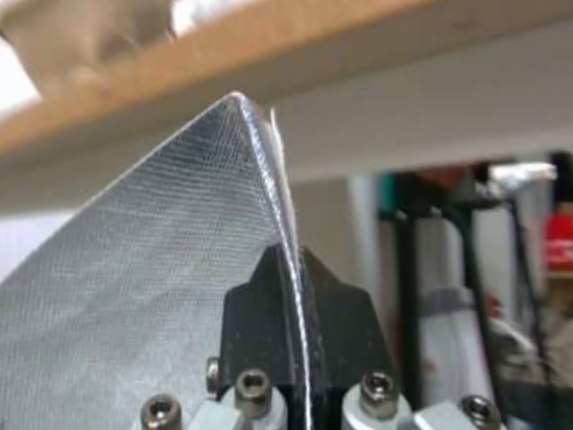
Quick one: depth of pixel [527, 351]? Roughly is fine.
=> 1.20 metres
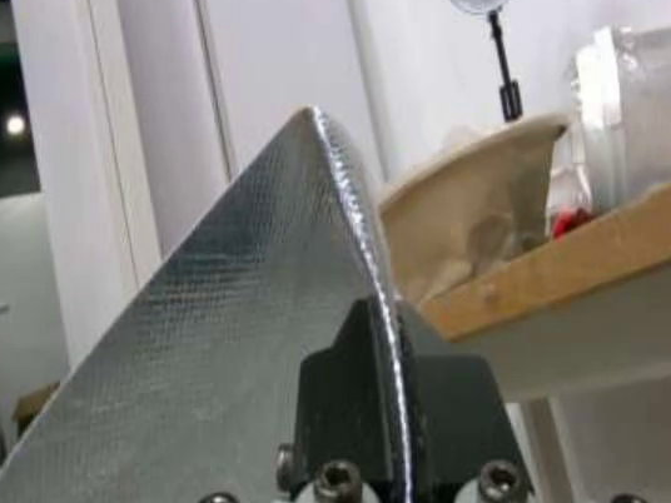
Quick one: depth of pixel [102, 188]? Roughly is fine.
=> 1.23 metres
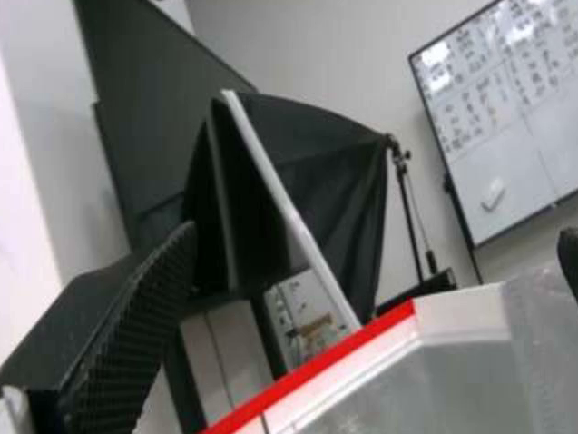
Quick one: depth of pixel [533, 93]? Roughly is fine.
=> 2.19 metres
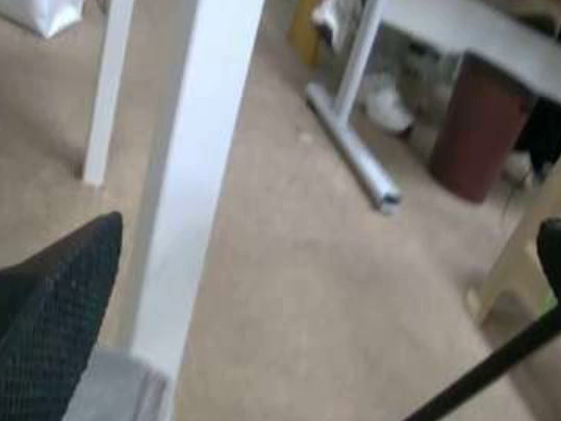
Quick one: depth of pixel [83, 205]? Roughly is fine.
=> 0.76 metres
